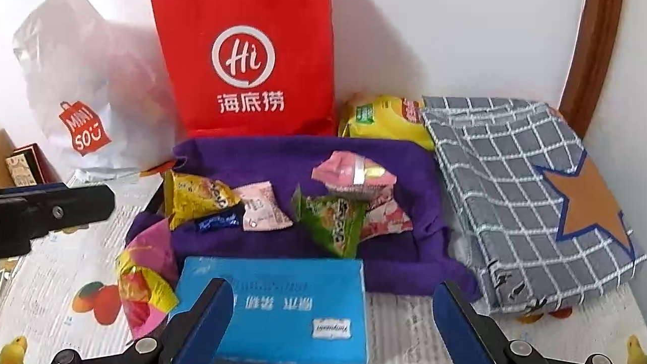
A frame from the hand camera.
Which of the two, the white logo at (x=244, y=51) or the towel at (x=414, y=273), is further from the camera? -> white logo
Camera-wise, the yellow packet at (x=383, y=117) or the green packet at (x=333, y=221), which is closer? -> green packet
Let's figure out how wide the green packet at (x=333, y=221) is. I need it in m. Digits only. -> 0.050
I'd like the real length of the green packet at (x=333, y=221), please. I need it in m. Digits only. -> 0.071
